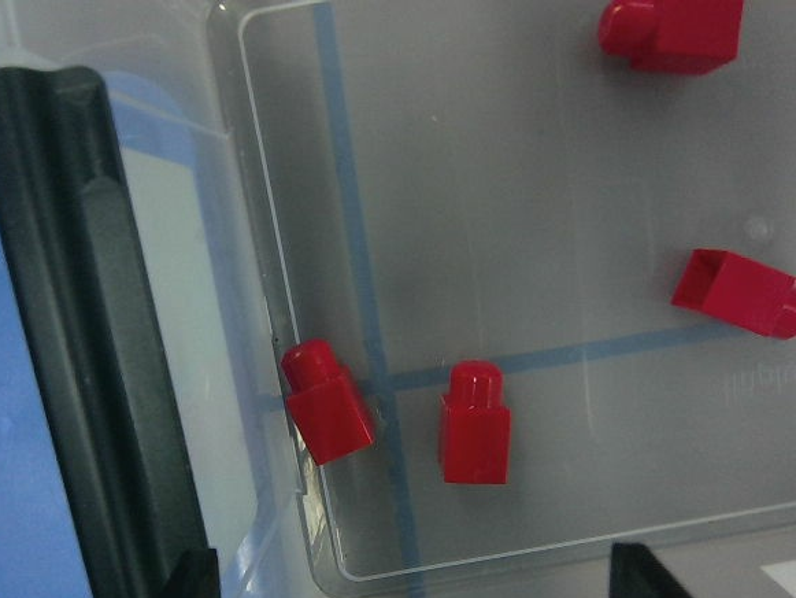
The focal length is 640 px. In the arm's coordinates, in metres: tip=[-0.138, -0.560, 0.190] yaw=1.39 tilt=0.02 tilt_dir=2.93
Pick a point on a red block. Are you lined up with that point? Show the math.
Red block: at (474, 428)
Spot straight below the gripper: (386, 405)
Offset right in the image ≈ 0.040 m
Offset up in the image ≈ -0.004 m
Image right, in the arm's axes = (cos(yaw), sin(yaw)) = (cos(1.39), sin(1.39)) = (0.180, 0.984)
Image up, in the arm's axes = (-sin(yaw), cos(yaw)) = (-0.984, 0.180)
Move = offset right × image right + offset up × image up = 0.040 × (0.180, 0.984) + (-0.004) × (-0.984, 0.180) = (0.011, 0.039) m
Target = tip + move = (-0.138, -0.560) + (0.011, 0.039) = (-0.127, -0.521) m
Length of the move = √(0.011² + 0.039²) = 0.041 m
Lined up (within 0.02 m)? 0.041 ≥ 0.02, so no
